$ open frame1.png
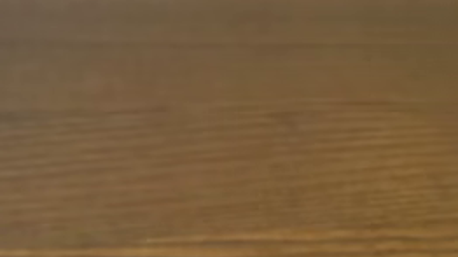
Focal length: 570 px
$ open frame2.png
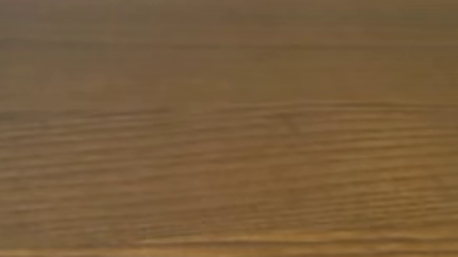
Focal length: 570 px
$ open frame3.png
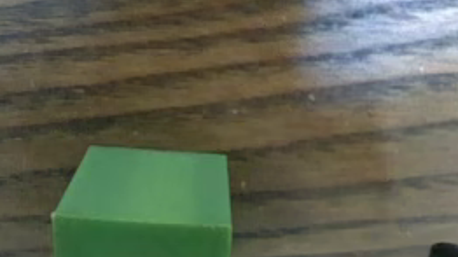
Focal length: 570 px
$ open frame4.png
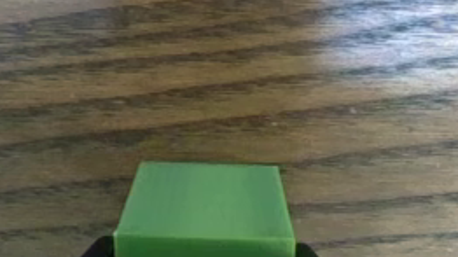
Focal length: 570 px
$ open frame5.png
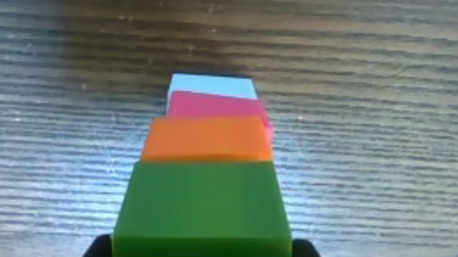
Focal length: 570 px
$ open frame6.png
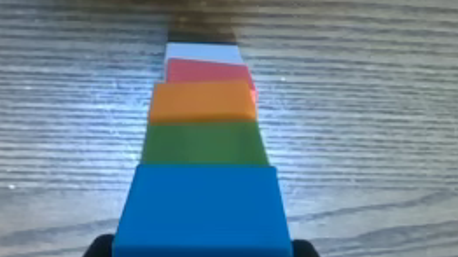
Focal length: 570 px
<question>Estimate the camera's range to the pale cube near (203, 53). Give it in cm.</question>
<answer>About 19.4 cm.</answer>
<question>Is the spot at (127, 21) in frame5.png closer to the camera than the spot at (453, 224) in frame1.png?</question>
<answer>Yes.</answer>
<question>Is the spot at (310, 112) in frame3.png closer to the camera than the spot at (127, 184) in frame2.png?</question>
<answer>Yes.</answer>
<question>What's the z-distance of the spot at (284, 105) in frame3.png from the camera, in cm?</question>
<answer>About 10.5 cm.</answer>
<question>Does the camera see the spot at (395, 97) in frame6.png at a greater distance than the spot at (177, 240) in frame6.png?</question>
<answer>Yes.</answer>
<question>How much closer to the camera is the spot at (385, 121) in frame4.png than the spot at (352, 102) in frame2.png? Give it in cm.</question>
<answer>33.1 cm.</answer>
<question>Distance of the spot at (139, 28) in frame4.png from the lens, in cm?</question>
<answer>About 9.9 cm.</answer>
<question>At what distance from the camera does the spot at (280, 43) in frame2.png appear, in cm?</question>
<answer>About 49.7 cm.</answer>
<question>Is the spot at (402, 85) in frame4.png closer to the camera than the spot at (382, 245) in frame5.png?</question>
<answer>Yes.</answer>
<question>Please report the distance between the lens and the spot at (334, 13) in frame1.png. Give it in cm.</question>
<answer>About 54.6 cm.</answer>
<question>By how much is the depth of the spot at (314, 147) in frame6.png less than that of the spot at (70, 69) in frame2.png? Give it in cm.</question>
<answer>21.4 cm.</answer>
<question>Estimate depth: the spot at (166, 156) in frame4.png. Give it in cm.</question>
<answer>About 10.7 cm.</answer>
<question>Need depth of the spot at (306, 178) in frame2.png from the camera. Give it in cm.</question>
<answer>About 36.6 cm.</answer>
